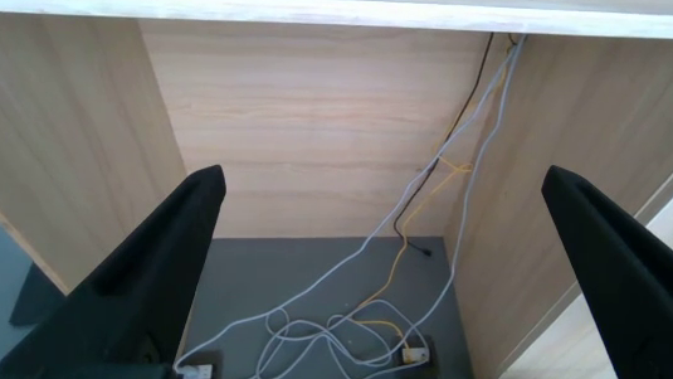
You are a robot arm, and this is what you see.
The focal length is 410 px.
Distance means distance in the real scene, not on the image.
Pixel (53,64) and pixel (325,310) sit about 89.0 cm from each other.
From pixel (203,90) to pixel (230,268) it is 57.5 cm.
Pixel (230,268) has a depth from the camera of 130.8 cm.
